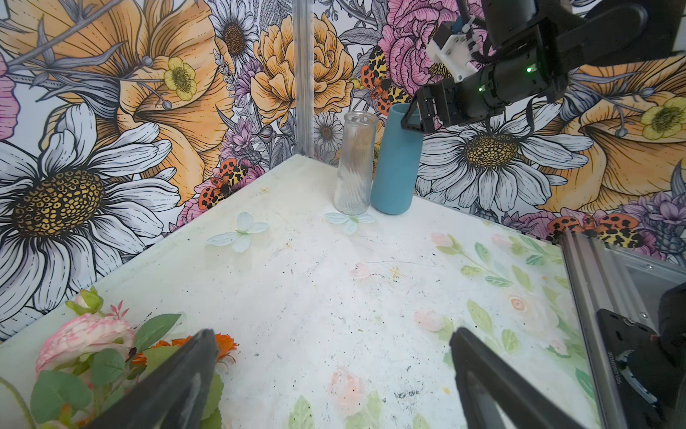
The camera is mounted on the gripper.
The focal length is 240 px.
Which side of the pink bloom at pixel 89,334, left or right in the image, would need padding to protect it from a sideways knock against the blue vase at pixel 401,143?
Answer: Right
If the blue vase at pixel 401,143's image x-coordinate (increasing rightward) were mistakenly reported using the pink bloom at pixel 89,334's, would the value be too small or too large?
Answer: Too small
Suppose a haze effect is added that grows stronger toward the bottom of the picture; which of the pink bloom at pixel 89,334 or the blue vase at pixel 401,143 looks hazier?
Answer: The pink bloom
